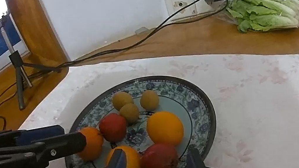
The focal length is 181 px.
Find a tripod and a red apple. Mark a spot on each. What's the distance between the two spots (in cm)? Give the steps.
Tripod: pixel (16, 62), depth ≈ 36.8 cm
Red apple: pixel (159, 161), depth ≈ 13.9 cm
Difference in the image plane ≈ 41.7 cm
Depth difference = 36.8 - 13.9 = 22.9 cm
Total distance = √(difference in the image plane² + depth difference²) = √(41.7² + 22.9²) = 47.6 cm
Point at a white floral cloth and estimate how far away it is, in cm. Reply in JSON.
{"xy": [289, 145], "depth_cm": 13.9}
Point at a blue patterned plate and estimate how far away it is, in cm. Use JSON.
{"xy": [201, 100], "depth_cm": 20.0}
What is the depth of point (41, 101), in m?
0.363
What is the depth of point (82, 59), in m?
0.451
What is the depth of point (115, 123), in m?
0.188
